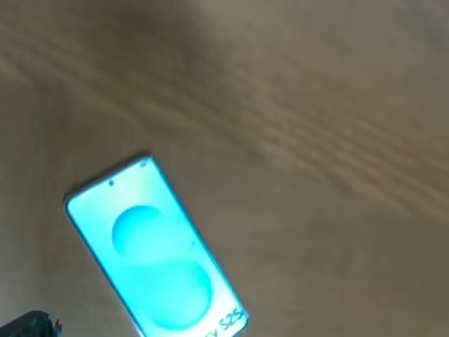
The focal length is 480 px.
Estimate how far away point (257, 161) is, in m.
0.388
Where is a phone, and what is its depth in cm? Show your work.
Position in the image: (158, 263)
Edge pixels: (117, 291), (202, 240)
Size in pixels = √((202 − 117)² + (291 − 240)²) = 99 px
Physical size ≈ 6.7 cm
Distance from the camera = focal length × physical size / size in pixels = 480 × 6.7 / 99 = 32.5 cm
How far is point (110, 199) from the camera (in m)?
0.319
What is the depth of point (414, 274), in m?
0.450
